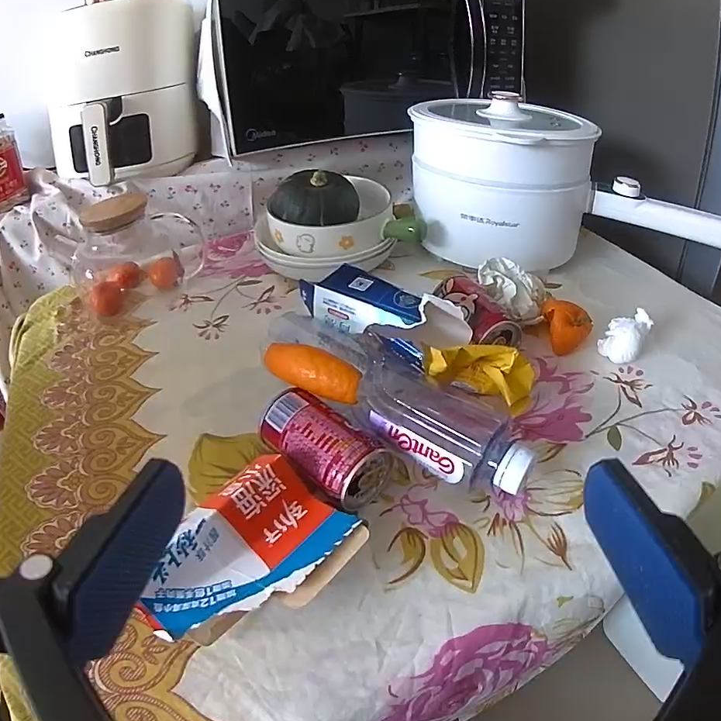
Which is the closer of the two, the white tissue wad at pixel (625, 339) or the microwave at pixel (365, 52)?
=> The white tissue wad
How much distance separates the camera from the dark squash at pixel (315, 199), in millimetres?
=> 503 mm
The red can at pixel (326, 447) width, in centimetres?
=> 4.5 cm
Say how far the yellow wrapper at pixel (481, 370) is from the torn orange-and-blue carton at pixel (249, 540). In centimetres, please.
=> 20.3 cm
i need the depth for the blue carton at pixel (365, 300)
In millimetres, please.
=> 365 mm
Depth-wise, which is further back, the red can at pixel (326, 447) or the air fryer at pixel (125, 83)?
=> The air fryer
